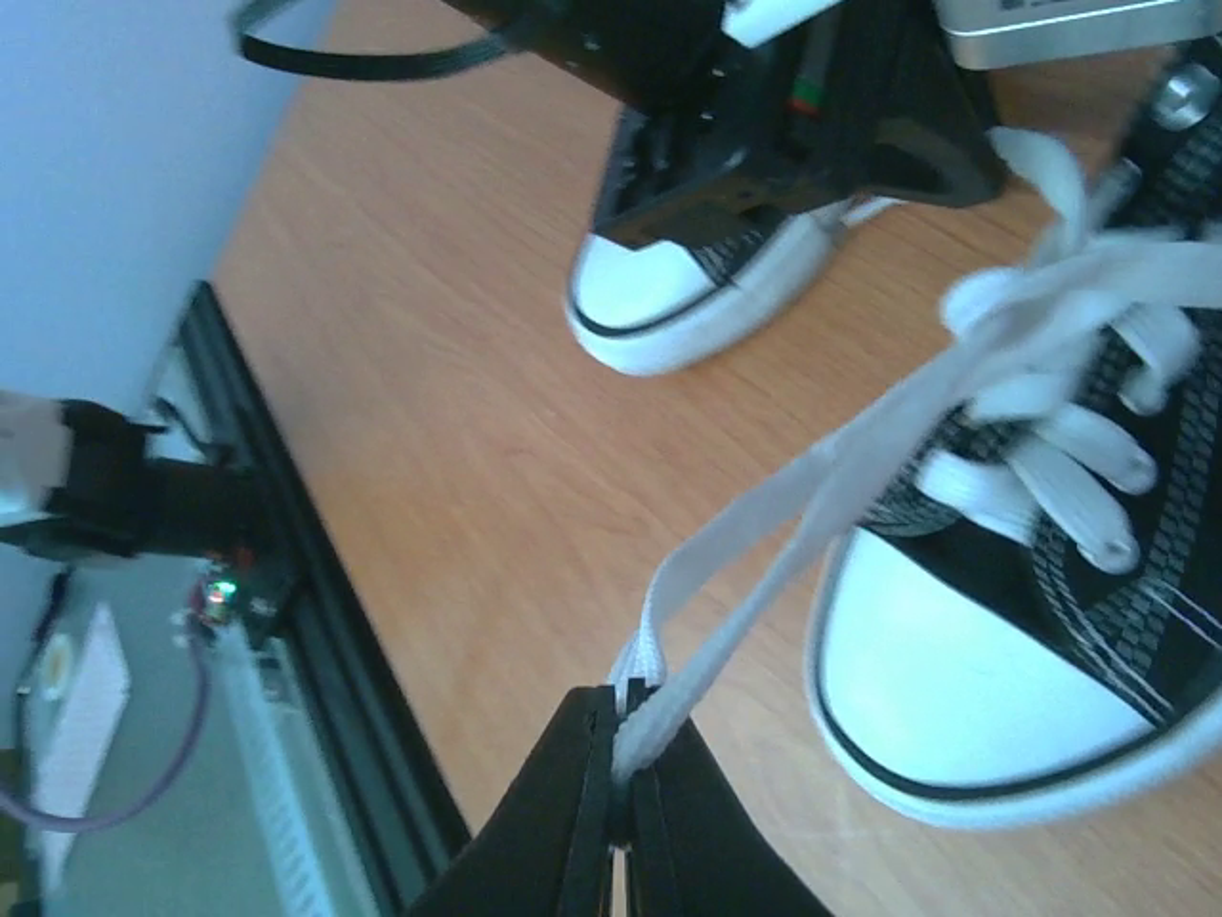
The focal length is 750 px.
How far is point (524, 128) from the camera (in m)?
0.384
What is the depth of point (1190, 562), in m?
0.141
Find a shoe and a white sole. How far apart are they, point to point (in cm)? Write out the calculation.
Shoe: at (652, 310), depth ≈ 25.0 cm
White sole: at (1169, 755), depth ≈ 14.2 cm
Offset in the image plane ≈ 14.2 cm
Depth offset = 25.0 - 14.2 = 10.8 cm
Total distance = sqrt(offset in the image plane^2 + depth offset^2) = sqrt(14.2^2 + 10.8^2) = 17.8 cm
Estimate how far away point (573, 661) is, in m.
0.294
